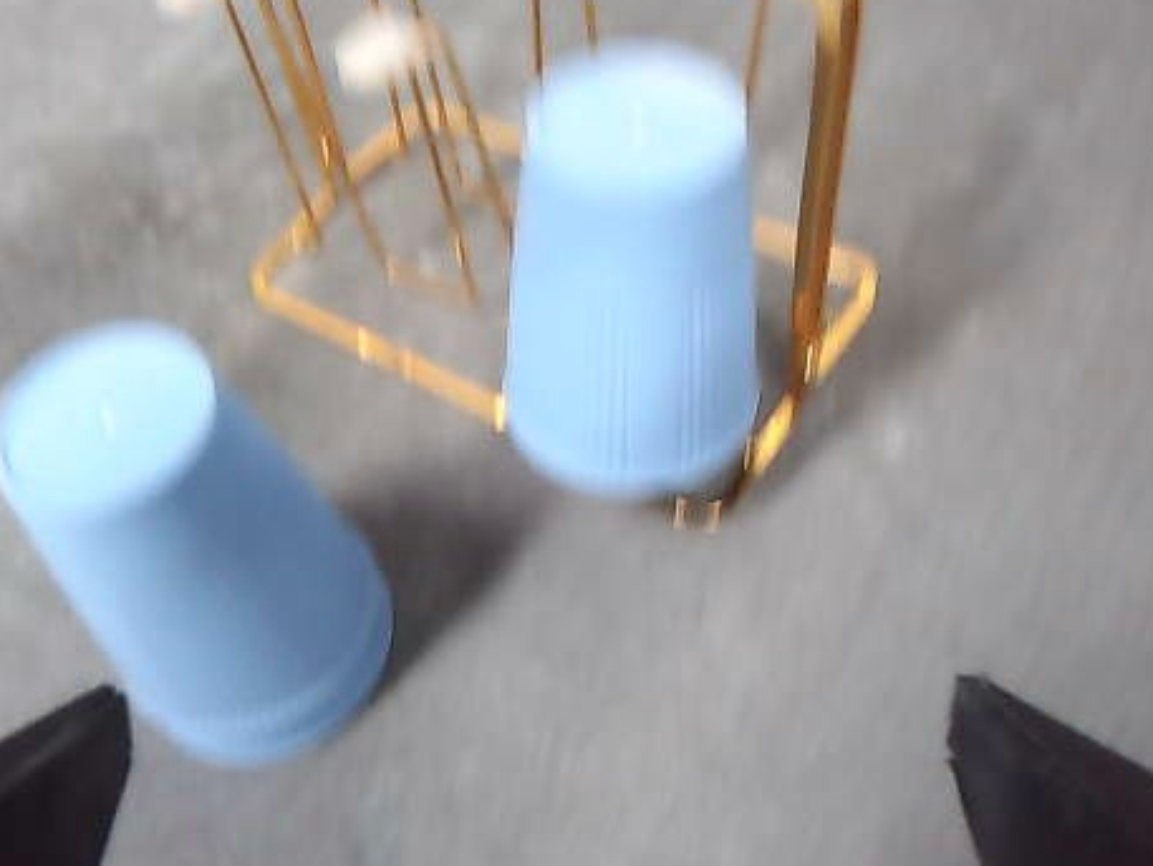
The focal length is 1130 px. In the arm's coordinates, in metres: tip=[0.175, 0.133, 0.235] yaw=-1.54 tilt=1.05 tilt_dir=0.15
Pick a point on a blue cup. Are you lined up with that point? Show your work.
Blue cup: pixel (230, 594)
Spot straight below the gripper: below the picture
Gap right in the picture ≈ -0.106 m
Gap up in the picture ≈ 0.099 m
Picture right, in the arm's axes = (cos(yaw), sin(yaw)) = (cos(-1.54), sin(-1.54)) = (0.031, -1.000)
Picture up, in the arm's axes = (-sin(yaw), cos(yaw)) = (1.000, 0.031)
Move = gap right * picture right + gap up * picture up = -0.106 * (0.031, -1.000) + 0.099 * (1.000, 0.031) = (0.096, 0.109) m
New position = tip + move = (0.175, 0.133) + (0.096, 0.109) = (0.271, 0.242) m
Distance to move = sqrt(0.096^2 + 0.109^2) = 0.145 m
Lined up (within 0.02 m)? 0.145 >= 0.02, so no
